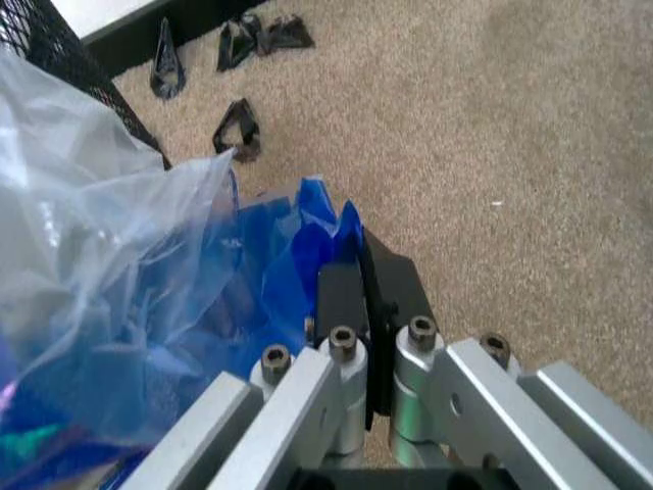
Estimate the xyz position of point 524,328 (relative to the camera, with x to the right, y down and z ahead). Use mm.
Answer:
(157, 47, 256)

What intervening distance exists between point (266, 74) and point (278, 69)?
14 mm

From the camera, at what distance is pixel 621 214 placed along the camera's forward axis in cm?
26.1

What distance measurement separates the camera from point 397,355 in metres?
0.089

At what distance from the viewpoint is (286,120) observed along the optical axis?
1.223 ft

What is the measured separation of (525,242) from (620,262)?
0.213 ft

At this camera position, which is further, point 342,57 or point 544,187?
point 342,57

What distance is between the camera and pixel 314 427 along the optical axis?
0.070 m

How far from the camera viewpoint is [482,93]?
324 millimetres

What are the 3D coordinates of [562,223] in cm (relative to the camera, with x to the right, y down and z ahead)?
(19.7, -1.6, 27.1)

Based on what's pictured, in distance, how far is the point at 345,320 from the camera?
96 mm

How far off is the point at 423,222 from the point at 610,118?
17.3 centimetres

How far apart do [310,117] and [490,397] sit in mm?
330

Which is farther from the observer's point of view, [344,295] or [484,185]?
[484,185]

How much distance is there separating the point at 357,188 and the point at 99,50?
37.3 centimetres

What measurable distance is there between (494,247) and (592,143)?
0.363 ft

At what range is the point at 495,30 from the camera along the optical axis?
1.119ft

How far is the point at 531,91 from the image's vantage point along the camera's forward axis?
0.312 metres

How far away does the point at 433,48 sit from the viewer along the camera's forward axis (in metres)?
0.353

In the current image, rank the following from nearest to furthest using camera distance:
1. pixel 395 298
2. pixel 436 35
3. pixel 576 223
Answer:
pixel 395 298 < pixel 576 223 < pixel 436 35

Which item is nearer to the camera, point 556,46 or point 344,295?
point 344,295

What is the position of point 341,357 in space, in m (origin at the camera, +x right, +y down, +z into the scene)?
(0.005, 0.021, 0.086)

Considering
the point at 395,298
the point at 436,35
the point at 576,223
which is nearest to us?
the point at 395,298
